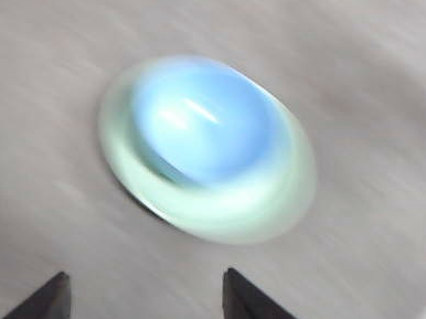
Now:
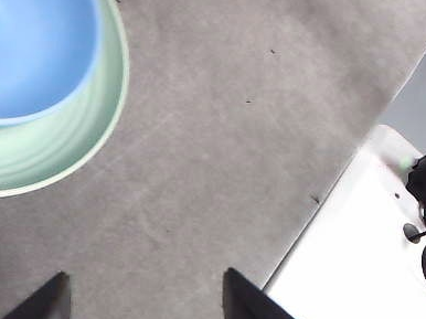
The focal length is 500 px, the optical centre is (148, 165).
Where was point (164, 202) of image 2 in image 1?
out of view
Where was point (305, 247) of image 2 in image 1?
out of view
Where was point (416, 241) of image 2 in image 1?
out of view
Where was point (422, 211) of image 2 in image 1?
out of view
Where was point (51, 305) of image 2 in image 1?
on the gripper
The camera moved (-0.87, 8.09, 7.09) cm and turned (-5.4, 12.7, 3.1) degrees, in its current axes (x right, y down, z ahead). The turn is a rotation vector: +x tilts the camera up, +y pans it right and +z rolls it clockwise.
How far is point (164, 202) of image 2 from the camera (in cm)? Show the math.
Match in image 1: out of view, so can't triangulate
Estimated depth ≈ 37.4 cm
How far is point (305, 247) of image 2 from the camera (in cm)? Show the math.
Match in image 1: out of view, so can't triangulate
Estimated depth ≈ 40.6 cm
